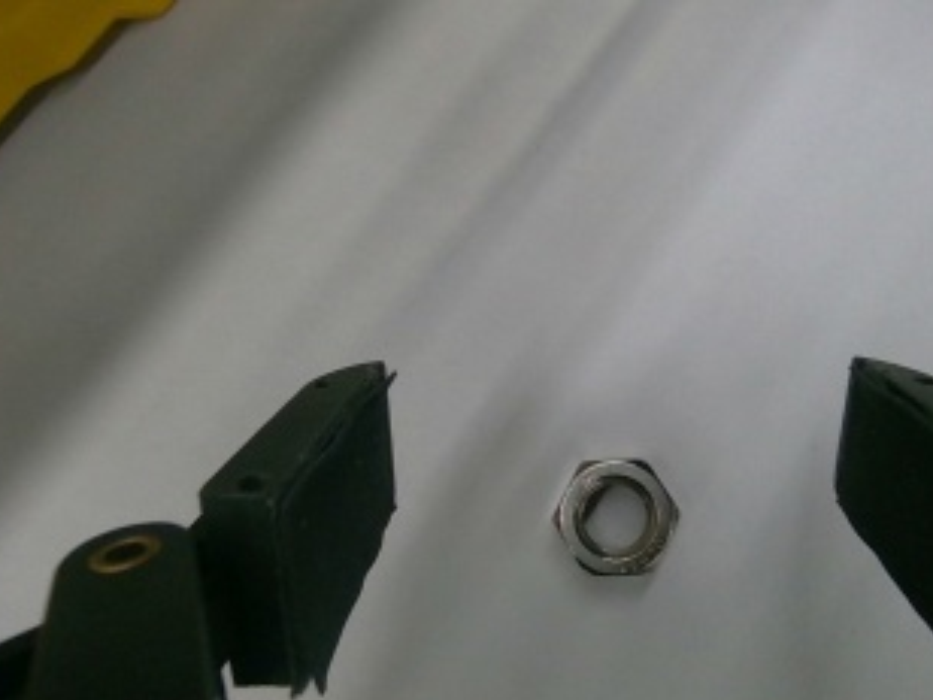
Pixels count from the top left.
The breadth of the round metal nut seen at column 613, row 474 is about 0.9 inches.
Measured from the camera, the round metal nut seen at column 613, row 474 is 4.9 inches away.
